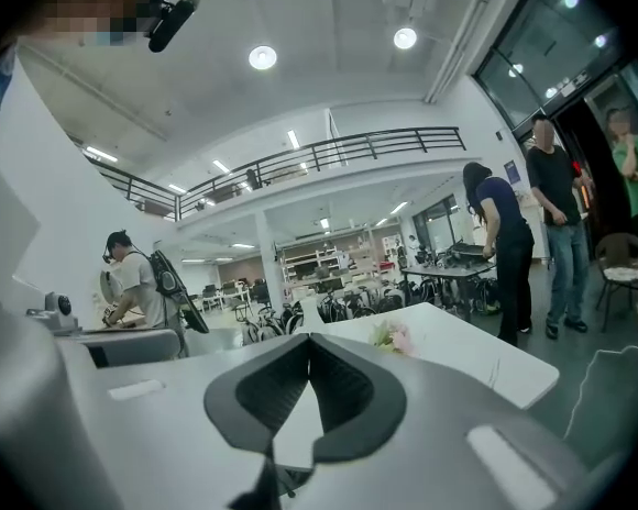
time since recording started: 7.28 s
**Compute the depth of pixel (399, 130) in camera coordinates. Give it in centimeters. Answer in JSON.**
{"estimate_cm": 306}

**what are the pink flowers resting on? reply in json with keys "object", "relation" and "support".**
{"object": "pink flowers", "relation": "on", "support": "white table"}

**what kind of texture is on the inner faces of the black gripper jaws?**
ridged

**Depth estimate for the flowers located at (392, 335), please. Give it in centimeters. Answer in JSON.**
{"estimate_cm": 42}

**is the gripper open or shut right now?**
partly open, tips close together

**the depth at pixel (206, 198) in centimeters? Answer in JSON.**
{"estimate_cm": 371}

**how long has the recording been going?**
it's been going for 7.28 s.

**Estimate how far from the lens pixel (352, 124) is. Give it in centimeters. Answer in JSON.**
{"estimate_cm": 334}

